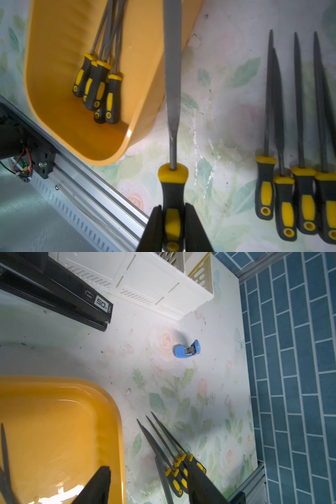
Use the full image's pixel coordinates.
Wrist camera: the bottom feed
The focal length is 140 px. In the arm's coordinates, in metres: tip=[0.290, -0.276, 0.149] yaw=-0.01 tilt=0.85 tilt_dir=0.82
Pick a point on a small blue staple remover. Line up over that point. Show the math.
Small blue staple remover: at (187, 350)
Spot straight below the gripper: (91, 434)
Gap right in the image ≈ 0.202 m
Gap up in the image ≈ 0.153 m
Image right, in the arm's axes = (cos(yaw), sin(yaw)) = (cos(-0.01), sin(-0.01)) = (1.000, -0.010)
Image up, in the arm's axes = (-sin(yaw), cos(yaw)) = (0.010, 1.000)
Move = gap right * image right + gap up * image up = 0.202 * (1.000, -0.010) + 0.153 * (0.010, 1.000) = (0.204, 0.151) m
Target = tip + move = (0.290, -0.276) + (0.204, 0.151) = (0.494, -0.125) m
Distance to move = sqrt(0.204^2 + 0.151^2) = 0.254 m
Lined up already (within 0.02 m)? 0.254 >= 0.02, so no
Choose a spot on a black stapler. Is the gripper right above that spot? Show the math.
Black stapler: at (50, 289)
Spot straight below the gripper: (91, 434)
Gap right in the image ≈ -0.060 m
Gap up in the image ≈ 0.159 m
Image right, in the arm's axes = (cos(yaw), sin(yaw)) = (cos(-0.01), sin(-0.01)) = (1.000, -0.010)
Image up, in the arm's axes = (-sin(yaw), cos(yaw)) = (0.010, 1.000)
Move = gap right * image right + gap up * image up = -0.060 * (1.000, -0.010) + 0.159 * (0.010, 1.000) = (-0.058, 0.160) m
Target = tip + move = (0.290, -0.276) + (-0.058, 0.160) = (0.232, -0.116) m
Distance to move = sqrt((-0.058)^2 + 0.160^2) = 0.170 m
Lined up (within 0.02 m)? 0.170 >= 0.02, so no
